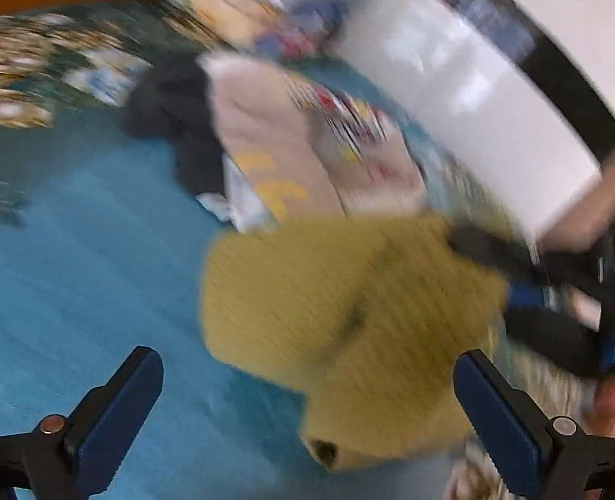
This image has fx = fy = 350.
1. How far does the camera sit from pixel (21, 333) in mm? Just the number.
205
2. Find the depth of pixel (100, 38). Answer in mm. Just the number.
528
3. Estimate depth: pixel (73, 28). Answer in mm. Just the number.
496
4. Report the depth value at pixel (178, 409). Answer in mm. Just the number.
250
5. Is pixel (205, 82) or is pixel (86, 380) the farther one from the camera?
pixel (205, 82)
